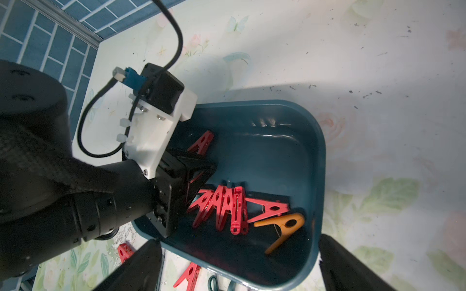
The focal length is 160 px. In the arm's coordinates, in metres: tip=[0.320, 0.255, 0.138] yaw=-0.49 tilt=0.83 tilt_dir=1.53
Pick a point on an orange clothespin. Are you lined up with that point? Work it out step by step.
Orange clothespin: pixel (290, 222)
Going straight down, the gripper lands at: (277, 222)
Gap right in the picture ≈ 0.014 m
Gap up in the picture ≈ -0.001 m
Picture right, in the arm's axes = (cos(yaw), sin(yaw)) = (cos(-0.49), sin(-0.49)) = (0.882, -0.471)
Picture up, in the arm's axes = (-sin(yaw), cos(yaw)) = (0.471, 0.882)
Move = gap right * picture right + gap up * picture up = 0.014 * (0.882, -0.471) + (-0.001) * (0.471, 0.882) = (0.012, -0.007) m
Target = tip + move = (0.320, 0.255) + (0.012, -0.007) = (0.332, 0.248) m
Length of the move = sqrt(0.012^2 + (-0.007)^2) = 0.014 m
Lined up (within 0.02 m)? 0.014 < 0.02, so yes
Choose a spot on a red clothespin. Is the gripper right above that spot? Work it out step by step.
Red clothespin: pixel (190, 275)
Going straight down, the gripper lands at: (277, 222)
Gap right in the picture ≈ -0.128 m
Gap up in the picture ≈ -0.074 m
Picture right, in the arm's axes = (cos(yaw), sin(yaw)) = (cos(-0.49), sin(-0.49)) = (0.882, -0.471)
Picture up, in the arm's axes = (-sin(yaw), cos(yaw)) = (0.471, 0.882)
Move = gap right * picture right + gap up * picture up = -0.128 * (0.882, -0.471) + (-0.074) * (0.471, 0.882) = (-0.148, -0.005) m
Target = tip + move = (0.320, 0.255) + (-0.148, -0.005) = (0.172, 0.250) m
Length of the move = sqrt((-0.148)^2 + (-0.005)^2) = 0.148 m
Lined up (within 0.02 m)? 0.148 >= 0.02, so no
